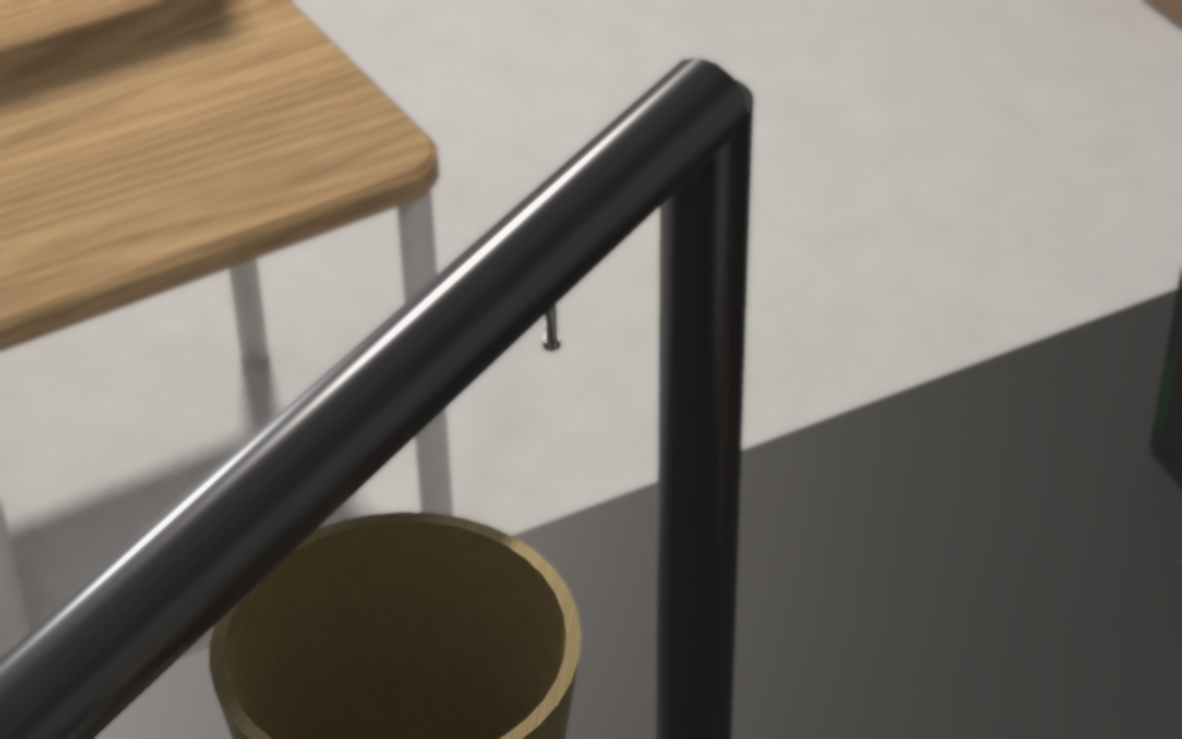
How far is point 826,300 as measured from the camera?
2503mm

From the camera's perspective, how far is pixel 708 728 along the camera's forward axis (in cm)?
75.9

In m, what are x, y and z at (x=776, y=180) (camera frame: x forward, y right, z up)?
(2.664, 0.199, 0.203)

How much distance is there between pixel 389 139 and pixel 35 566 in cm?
57.7

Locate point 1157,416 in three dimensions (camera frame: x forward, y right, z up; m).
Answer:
(0.966, 0.221, -0.018)

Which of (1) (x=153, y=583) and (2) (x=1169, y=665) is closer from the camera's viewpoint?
(1) (x=153, y=583)

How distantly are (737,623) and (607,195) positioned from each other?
0.360 metres

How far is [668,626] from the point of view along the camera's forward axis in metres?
0.735

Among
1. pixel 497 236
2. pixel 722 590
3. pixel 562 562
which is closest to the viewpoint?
pixel 497 236

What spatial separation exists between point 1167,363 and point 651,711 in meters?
0.246

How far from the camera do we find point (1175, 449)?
3.189 ft

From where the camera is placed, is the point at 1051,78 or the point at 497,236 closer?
the point at 497,236

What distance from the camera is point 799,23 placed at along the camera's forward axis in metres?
2.906

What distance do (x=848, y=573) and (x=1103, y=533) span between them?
0.332ft

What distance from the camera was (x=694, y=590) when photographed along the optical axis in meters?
0.720

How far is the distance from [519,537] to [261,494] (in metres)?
0.450

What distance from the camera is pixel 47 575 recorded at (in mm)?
2215

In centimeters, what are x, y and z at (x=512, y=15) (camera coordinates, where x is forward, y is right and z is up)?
(292.8, -9.2, 41.9)

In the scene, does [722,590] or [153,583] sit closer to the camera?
[153,583]

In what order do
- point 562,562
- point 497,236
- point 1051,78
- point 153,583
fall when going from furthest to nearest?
point 1051,78, point 562,562, point 497,236, point 153,583

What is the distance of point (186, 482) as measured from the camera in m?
2.306

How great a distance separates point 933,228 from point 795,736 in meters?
1.773

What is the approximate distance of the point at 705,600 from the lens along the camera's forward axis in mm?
723
